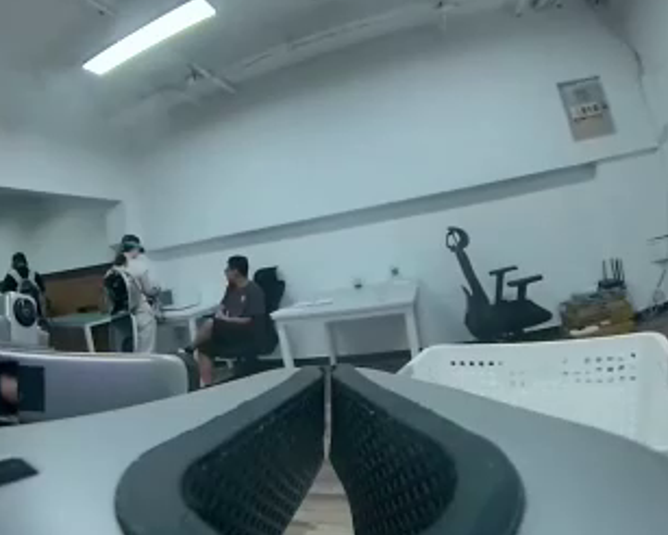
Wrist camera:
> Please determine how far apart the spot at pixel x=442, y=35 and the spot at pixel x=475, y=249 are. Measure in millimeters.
roughly 2025 millimeters
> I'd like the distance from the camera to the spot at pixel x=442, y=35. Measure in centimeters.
roughly 253.1 centimeters
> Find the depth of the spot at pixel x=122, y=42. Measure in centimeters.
roughly 172.4 centimeters
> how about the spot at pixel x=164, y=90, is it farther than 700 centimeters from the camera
no
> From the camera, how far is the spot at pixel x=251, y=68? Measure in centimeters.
roughly 292.8 centimeters
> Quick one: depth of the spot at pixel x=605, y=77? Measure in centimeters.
roughly 216.3 centimeters
